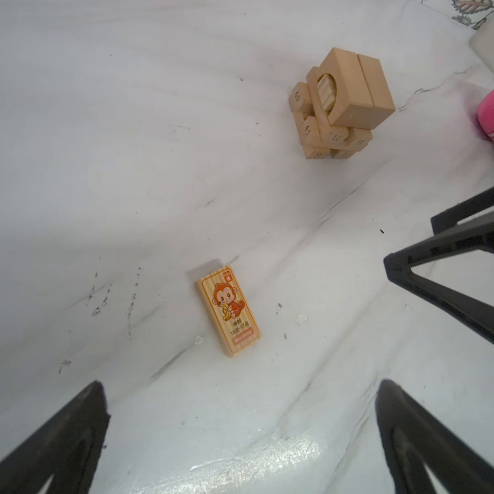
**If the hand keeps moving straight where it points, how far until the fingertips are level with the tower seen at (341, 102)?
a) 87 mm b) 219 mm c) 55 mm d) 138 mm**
b)

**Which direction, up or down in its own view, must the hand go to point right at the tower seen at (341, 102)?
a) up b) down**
a)

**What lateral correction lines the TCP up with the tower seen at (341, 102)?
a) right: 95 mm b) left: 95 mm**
a)

